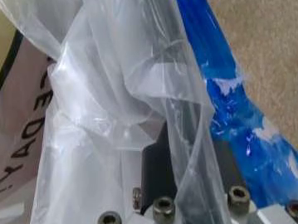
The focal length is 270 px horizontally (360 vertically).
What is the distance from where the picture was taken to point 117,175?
0.13 metres

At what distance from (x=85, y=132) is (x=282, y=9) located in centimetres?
41.6

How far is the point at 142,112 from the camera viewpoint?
12.1cm

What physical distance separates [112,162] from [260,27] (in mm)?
394

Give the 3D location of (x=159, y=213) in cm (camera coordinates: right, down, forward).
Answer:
(0.3, 2.5, 8.6)

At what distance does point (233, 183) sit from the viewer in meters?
0.10

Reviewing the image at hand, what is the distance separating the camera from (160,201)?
0.09 metres

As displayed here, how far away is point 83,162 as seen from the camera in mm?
126

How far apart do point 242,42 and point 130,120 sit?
0.37 meters

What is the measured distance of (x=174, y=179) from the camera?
3.95 inches

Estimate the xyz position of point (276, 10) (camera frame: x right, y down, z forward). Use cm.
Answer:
(20.7, -12.2, 44.1)

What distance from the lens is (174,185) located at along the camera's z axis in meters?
0.10

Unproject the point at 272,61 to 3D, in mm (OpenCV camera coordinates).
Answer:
(190, -59, 419)

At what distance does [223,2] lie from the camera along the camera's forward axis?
0.49 metres

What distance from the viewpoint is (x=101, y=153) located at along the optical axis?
127mm

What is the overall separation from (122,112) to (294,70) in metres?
0.36

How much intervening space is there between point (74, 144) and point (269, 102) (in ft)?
1.14

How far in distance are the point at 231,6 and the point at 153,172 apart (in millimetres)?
432
